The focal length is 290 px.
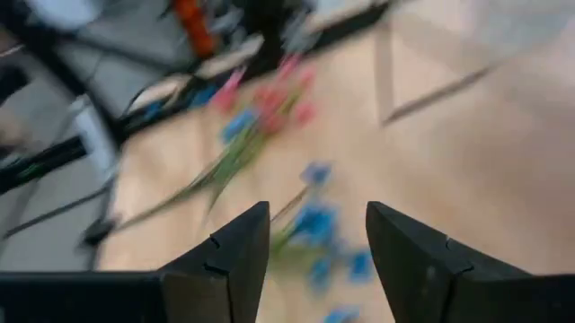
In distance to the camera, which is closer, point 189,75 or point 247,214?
point 247,214

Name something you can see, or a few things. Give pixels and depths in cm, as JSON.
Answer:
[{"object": "blue blossoms", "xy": [314, 220], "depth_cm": 31.5}]

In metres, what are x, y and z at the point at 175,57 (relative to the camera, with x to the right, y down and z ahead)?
(-0.983, -0.914, 2.504)

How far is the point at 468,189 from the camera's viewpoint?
29.7 cm

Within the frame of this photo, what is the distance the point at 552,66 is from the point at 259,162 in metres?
0.413

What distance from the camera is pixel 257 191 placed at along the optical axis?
38.0 cm

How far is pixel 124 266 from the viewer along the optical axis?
36.0cm

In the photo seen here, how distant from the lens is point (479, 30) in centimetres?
47.8

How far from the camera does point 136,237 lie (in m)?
0.387

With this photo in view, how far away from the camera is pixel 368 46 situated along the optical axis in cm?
54.4

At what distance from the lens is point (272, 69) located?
579 mm

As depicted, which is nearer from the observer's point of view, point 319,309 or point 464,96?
point 319,309

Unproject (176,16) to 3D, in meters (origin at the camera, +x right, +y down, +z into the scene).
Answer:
(-0.867, -1.132, 2.219)

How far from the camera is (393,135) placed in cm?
37.6

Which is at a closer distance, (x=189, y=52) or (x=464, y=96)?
(x=464, y=96)

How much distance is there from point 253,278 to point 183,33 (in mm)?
2628

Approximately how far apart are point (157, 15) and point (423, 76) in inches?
93.89

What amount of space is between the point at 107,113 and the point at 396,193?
0.534 m
